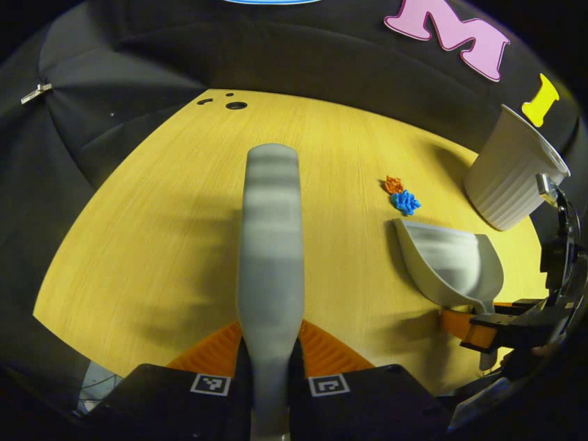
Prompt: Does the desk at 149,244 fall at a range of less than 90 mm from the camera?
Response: no

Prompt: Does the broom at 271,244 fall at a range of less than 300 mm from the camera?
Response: yes

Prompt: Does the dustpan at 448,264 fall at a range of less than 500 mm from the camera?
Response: yes

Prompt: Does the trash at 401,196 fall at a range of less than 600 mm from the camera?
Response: yes

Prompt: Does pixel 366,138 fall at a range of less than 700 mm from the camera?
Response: yes

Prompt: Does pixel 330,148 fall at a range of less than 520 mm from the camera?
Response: yes

